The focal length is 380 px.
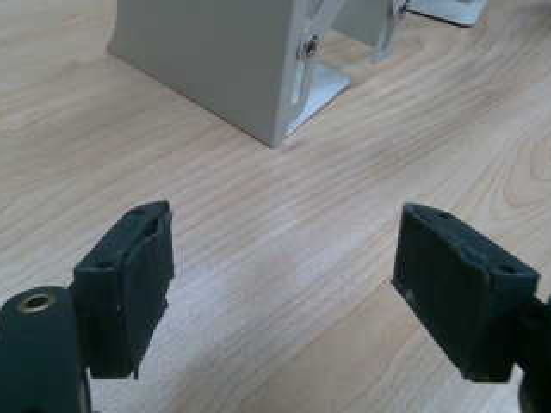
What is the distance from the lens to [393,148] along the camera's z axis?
0.203m

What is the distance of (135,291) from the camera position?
72mm

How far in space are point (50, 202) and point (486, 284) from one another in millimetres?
158

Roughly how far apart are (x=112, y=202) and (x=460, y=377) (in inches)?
5.79

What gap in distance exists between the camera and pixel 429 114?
0.228 metres

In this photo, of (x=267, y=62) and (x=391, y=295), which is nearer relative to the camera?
(x=391, y=295)

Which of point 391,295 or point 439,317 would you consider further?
point 391,295

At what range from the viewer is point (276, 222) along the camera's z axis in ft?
0.527

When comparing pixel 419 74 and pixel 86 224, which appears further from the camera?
pixel 419 74

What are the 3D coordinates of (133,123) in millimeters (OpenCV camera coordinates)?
(-75, -44, 191)

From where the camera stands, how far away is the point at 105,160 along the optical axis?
0.562 feet

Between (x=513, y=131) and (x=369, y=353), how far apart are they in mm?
172

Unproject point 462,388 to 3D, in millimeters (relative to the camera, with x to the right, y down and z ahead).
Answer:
(61, 60, 127)

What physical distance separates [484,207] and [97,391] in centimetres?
17.8

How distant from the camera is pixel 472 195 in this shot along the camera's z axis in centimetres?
18.7

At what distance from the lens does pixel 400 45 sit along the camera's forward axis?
282 mm

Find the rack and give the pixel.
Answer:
(228, 59)

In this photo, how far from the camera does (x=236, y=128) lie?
19.9 centimetres
